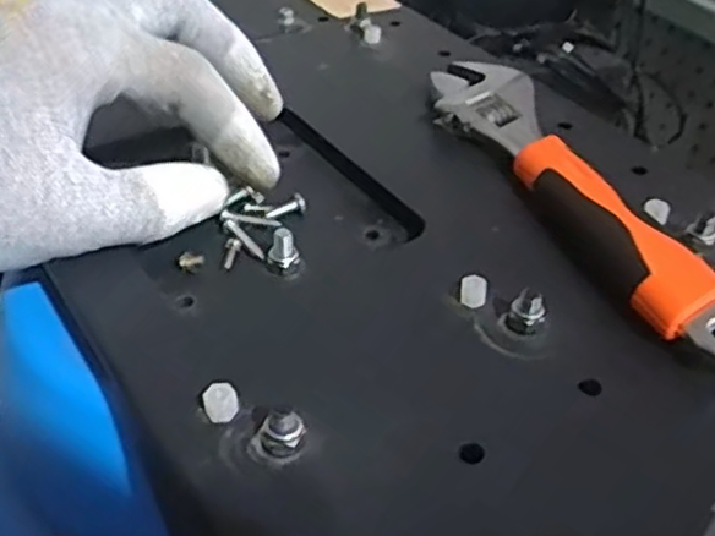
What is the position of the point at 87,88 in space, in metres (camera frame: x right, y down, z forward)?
(-0.079, -0.053, 0.241)

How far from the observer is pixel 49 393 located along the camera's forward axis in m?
0.256

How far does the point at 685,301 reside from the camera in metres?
0.224

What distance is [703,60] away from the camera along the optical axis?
3.917 feet

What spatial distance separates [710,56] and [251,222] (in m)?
1.105

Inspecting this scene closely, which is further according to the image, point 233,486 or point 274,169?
point 274,169

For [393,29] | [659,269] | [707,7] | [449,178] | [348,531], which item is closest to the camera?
[348,531]

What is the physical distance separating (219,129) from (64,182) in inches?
2.09

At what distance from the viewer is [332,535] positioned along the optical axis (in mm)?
178

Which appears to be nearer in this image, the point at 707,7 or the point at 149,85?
the point at 149,85

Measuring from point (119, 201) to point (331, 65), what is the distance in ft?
0.512

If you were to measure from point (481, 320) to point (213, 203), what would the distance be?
99 millimetres

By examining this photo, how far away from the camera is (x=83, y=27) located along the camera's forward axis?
23.8 centimetres

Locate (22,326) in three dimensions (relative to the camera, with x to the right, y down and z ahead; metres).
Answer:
(-0.108, 0.019, 0.266)

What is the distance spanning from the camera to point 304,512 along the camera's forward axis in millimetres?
183

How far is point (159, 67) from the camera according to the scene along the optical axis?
0.812ft

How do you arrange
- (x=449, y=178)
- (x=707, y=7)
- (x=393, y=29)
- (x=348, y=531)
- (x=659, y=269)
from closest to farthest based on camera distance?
(x=348, y=531)
(x=659, y=269)
(x=449, y=178)
(x=393, y=29)
(x=707, y=7)

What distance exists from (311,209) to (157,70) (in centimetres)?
7.2

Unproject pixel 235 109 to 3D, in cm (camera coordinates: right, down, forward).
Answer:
(-4.0, -5.2, 26.6)

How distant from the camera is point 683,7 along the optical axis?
1.195 meters

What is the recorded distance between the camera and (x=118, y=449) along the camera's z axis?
0.787ft

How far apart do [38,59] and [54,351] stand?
0.089 meters

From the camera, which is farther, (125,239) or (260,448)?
(125,239)
